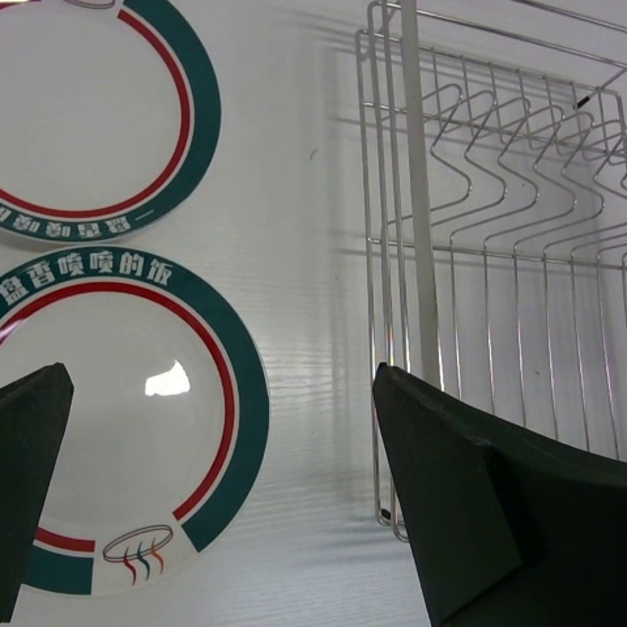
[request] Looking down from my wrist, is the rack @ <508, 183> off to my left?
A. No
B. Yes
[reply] A. No
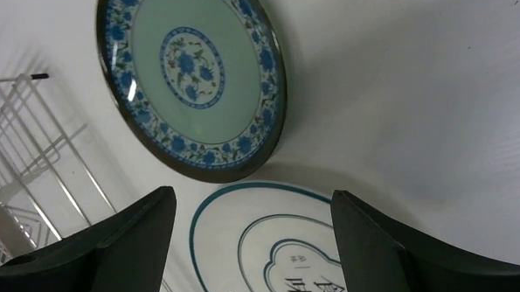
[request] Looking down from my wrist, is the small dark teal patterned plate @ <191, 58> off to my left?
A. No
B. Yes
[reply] B. Yes
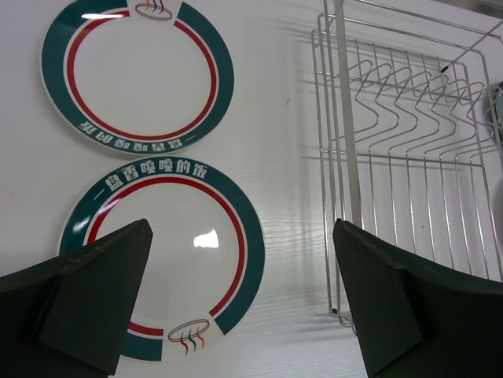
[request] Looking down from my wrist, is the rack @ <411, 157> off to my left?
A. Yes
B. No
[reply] B. No
